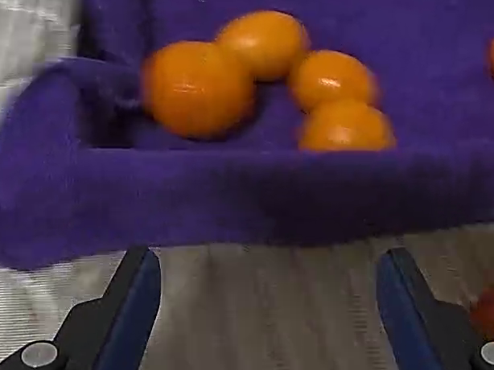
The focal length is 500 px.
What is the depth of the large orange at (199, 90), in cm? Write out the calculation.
Actual span ≈ 4.4 cm
Endpoints: (142, 90), (253, 90)
Span in the image = 253 − 142 = 111 px
Depth = focal length × actual span ÷ span in the image = 500 × 4.4 ÷ 111 = 19.8 cm
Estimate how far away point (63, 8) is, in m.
0.253
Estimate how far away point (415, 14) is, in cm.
31.3
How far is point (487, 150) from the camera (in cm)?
18.3
